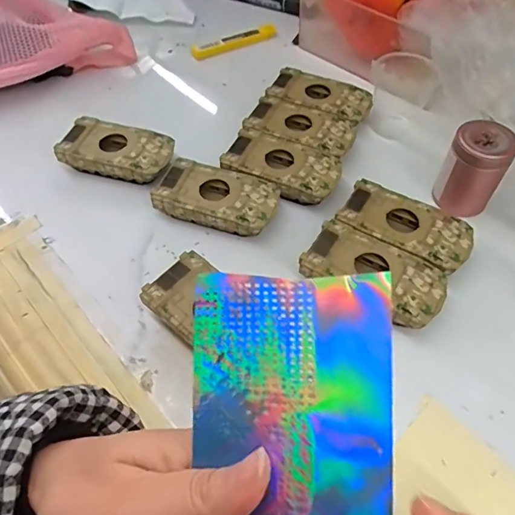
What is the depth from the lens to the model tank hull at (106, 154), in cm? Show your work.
Opposite edges: (62, 139), (169, 163)
True span across the line of sight ≈ 9.8 cm
Apparent span = √((169 - 62)² + (163 - 139)²) = 110 px
Focal length ≈ 460 px
Distance from the camera = focal length · true span / apparent span = 460 · 9.8 / 110 = 41.0 cm
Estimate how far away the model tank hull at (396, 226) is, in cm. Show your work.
Opposite edges: (350, 195), (469, 254)
True span across the line of sight ≈ 10.2 cm
Apparent span = √((469 - 350)² + (254 - 195)²) = 133 px
Distance from the camera = focal length · true span / apparent span = 460 · 10.2 / 133 = 35.3 cm
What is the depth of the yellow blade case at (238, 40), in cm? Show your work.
Opposite edges: (191, 54), (276, 29)
True span across the line of sight ≈ 10.1 cm
Apparent span = √((276 - 191)² + (54 - 29)²) = 89 px
Distance from the camera = focal length · true span / apparent span = 460 · 10.1 / 89 = 52.2 cm
